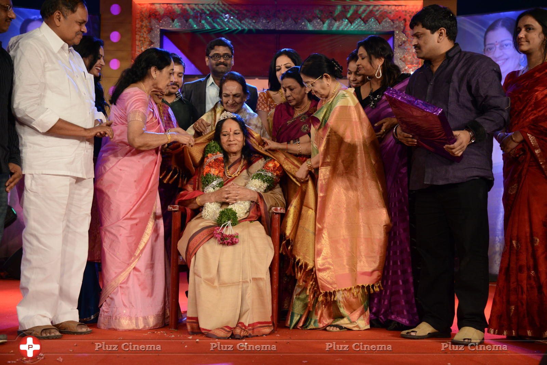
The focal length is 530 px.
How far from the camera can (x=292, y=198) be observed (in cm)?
394

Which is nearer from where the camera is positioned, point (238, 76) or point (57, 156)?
point (57, 156)

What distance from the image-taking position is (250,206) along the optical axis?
3764 mm

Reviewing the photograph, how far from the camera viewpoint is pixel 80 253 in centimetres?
350

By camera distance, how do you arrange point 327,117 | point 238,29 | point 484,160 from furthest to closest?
point 238,29 > point 327,117 > point 484,160

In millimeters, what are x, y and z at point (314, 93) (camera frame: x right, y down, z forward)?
(298, -650, 3850)

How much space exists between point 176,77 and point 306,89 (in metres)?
1.23

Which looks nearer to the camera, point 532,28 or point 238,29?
point 532,28

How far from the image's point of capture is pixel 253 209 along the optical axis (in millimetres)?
3781

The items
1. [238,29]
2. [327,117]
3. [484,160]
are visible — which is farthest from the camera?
[238,29]

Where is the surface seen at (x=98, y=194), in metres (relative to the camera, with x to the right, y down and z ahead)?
(-1.23, 0.09, 3.72)

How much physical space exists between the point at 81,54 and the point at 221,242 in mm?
1807

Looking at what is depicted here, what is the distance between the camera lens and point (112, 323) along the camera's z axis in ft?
11.6

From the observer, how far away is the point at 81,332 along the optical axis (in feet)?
10.9

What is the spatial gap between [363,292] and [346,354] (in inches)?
32.8

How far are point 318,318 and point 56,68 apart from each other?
2.40 m

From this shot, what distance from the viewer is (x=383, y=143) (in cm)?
392

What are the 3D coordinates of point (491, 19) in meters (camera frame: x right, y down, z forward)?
(2.70, -2.03, 6.54)

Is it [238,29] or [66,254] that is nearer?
[66,254]

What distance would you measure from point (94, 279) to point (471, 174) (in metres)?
2.73

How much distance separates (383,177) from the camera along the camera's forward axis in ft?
12.4

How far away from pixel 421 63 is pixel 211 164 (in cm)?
496

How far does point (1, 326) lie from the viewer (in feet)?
11.6
